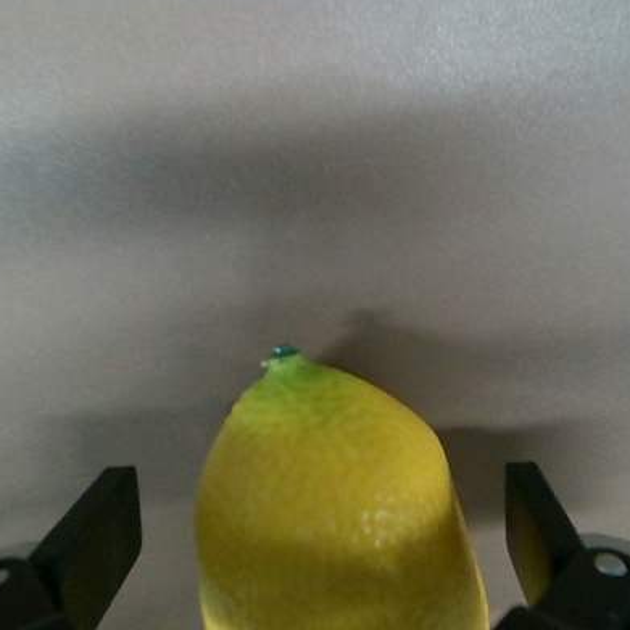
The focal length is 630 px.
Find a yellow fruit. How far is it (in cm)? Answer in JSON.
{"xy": [331, 524], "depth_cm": 11.6}
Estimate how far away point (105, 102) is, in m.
0.15
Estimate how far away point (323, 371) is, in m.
0.14
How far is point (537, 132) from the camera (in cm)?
14.3
